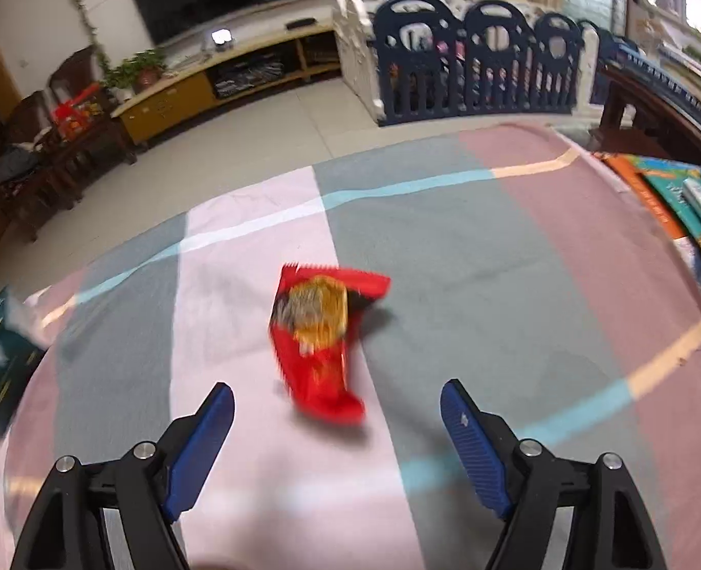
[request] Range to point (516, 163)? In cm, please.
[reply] ~26.2 cm.
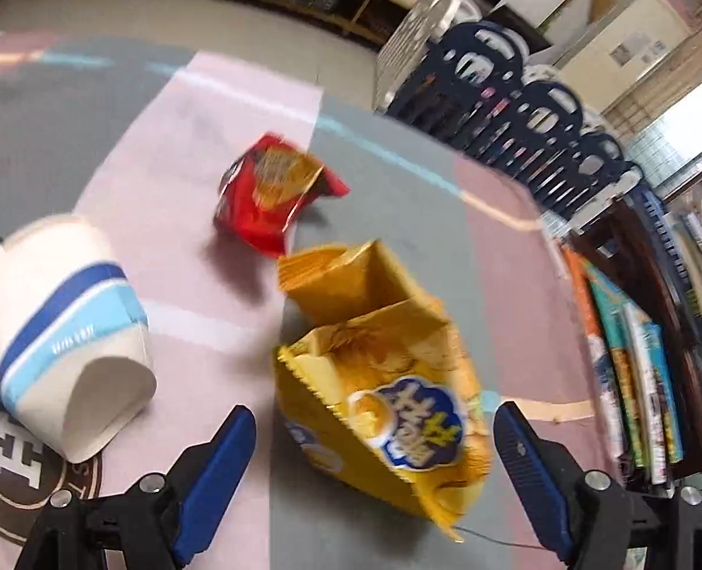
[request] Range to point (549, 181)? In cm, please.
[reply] ~150.9 cm.
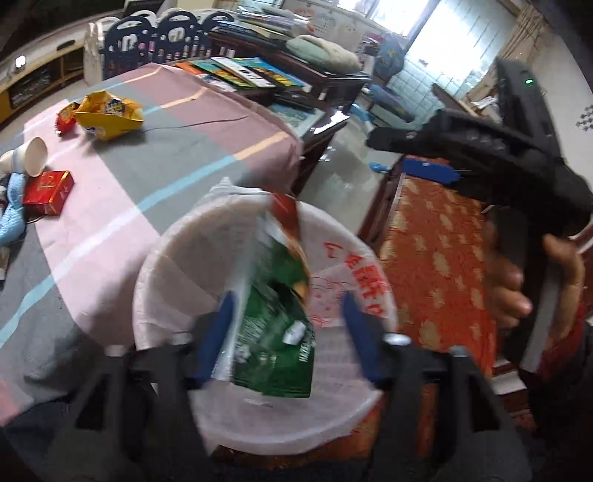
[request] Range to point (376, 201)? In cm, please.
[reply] ~102.0 cm.
